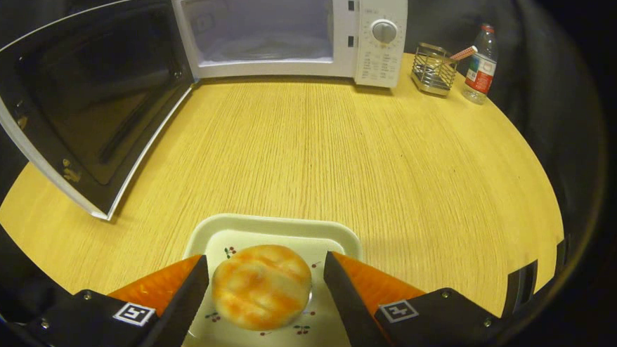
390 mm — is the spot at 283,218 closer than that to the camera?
Yes.
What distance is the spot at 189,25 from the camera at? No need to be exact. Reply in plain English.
293 mm or so.
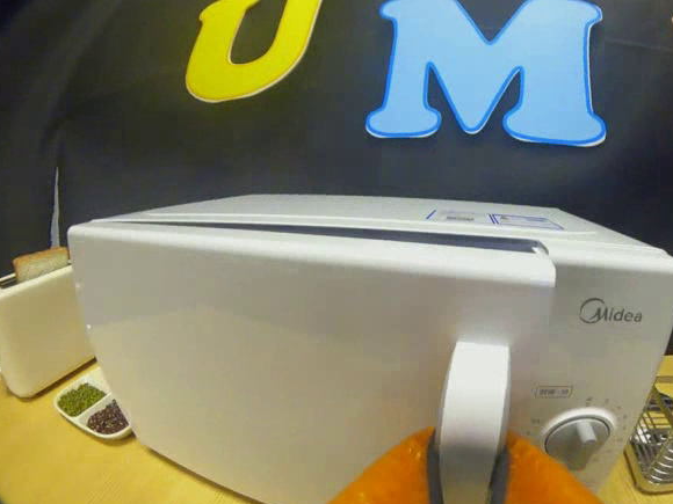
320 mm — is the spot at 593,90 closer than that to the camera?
No.
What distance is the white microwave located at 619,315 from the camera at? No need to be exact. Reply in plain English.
126 mm or so.
